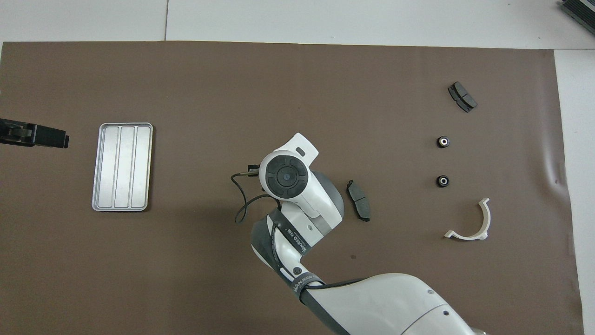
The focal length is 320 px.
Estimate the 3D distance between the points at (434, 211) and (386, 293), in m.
0.517
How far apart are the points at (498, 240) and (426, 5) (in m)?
0.709
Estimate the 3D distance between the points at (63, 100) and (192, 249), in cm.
56.3
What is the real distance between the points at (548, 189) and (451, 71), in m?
0.418
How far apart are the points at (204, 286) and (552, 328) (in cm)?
91.1
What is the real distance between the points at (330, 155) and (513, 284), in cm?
59.4
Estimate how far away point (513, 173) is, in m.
0.886
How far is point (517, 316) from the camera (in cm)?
82.7
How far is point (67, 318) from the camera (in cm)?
81.5
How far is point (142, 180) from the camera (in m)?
0.858
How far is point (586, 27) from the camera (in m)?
0.940
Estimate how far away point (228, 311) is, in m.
0.824
